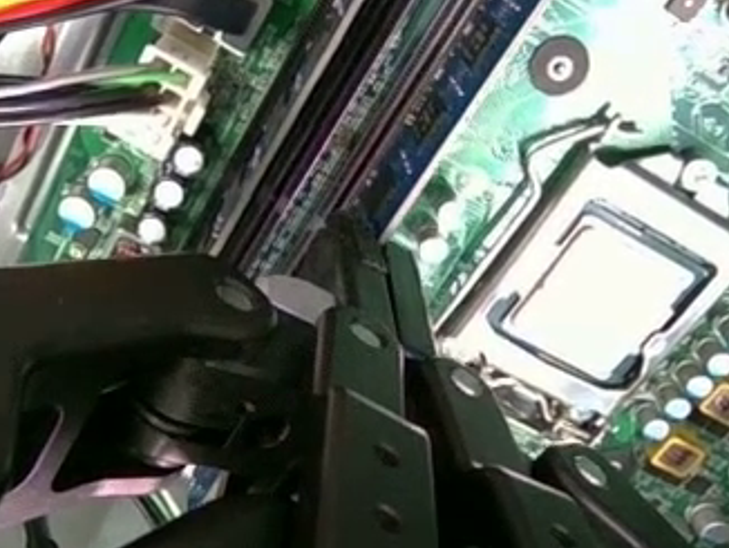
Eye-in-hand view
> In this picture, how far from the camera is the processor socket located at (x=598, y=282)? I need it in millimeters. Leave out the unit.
202
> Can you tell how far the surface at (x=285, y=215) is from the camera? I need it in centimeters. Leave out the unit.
19.2
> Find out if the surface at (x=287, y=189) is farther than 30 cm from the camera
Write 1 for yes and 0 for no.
0
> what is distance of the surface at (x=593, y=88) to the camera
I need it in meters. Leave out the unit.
0.187
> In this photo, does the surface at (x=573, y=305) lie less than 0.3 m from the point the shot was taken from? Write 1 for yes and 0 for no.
1
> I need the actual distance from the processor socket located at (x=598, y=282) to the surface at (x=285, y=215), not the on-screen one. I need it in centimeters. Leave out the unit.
7.1
